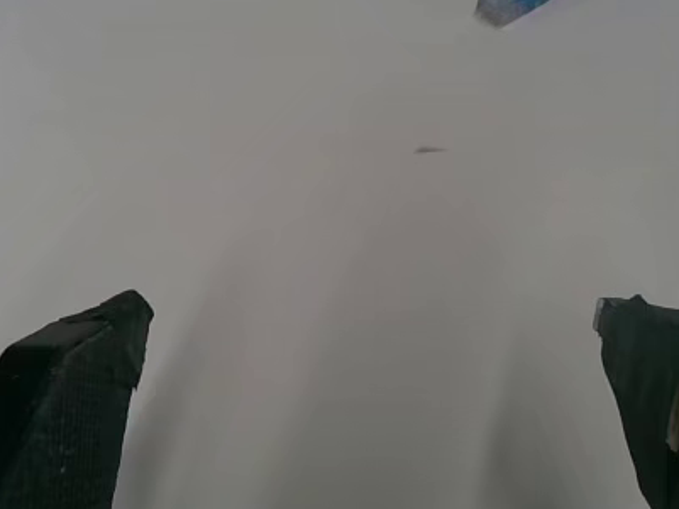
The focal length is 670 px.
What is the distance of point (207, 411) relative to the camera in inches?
5.80

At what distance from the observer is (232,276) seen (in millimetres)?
168

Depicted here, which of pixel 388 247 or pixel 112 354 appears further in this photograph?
pixel 388 247

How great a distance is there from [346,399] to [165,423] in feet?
0.132

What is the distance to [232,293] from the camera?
0.165 m

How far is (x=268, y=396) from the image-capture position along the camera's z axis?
14.9 cm

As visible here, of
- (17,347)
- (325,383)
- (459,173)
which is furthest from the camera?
(459,173)

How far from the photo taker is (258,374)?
0.499 feet

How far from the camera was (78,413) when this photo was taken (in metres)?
0.074

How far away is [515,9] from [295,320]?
134 millimetres

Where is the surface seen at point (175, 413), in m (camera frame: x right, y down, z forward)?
(-0.037, 0.036, 0.147)

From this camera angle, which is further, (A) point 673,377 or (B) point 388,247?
(B) point 388,247

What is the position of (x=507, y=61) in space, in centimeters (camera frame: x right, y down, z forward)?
(5.3, -6.1, 21.2)

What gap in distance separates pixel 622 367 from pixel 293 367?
78 millimetres

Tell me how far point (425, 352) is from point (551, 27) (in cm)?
12.8

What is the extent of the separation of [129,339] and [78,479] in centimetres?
2.5

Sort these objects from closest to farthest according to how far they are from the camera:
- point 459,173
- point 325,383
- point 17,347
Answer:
1. point 17,347
2. point 325,383
3. point 459,173

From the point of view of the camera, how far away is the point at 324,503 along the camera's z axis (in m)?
0.135

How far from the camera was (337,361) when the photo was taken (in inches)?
6.04

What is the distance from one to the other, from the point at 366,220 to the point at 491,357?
1.94 inches

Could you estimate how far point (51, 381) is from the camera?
0.069 meters

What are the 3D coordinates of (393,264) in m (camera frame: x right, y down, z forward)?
(0.013, 0.003, 0.168)

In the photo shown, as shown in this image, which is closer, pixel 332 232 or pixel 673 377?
pixel 673 377
